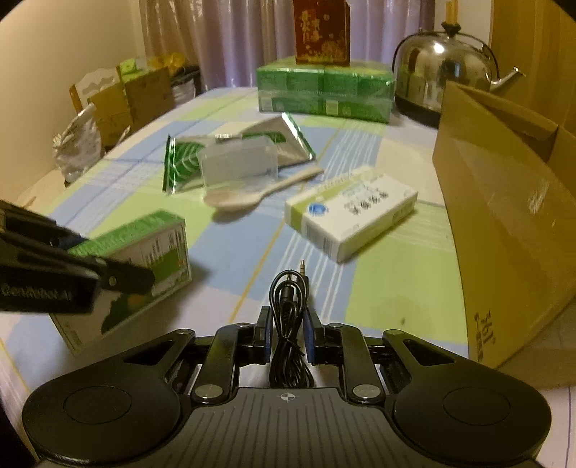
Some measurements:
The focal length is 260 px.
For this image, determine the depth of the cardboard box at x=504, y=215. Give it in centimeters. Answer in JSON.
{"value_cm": 13.0}

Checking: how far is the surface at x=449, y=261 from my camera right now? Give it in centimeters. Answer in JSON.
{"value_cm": 21.3}

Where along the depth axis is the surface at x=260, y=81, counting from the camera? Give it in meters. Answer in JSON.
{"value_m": 0.445}

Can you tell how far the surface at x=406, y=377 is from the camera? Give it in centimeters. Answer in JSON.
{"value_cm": 6.0}

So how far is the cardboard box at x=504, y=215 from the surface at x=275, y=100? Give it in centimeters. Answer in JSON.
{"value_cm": 46.1}

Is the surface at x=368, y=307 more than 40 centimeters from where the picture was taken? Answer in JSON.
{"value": false}

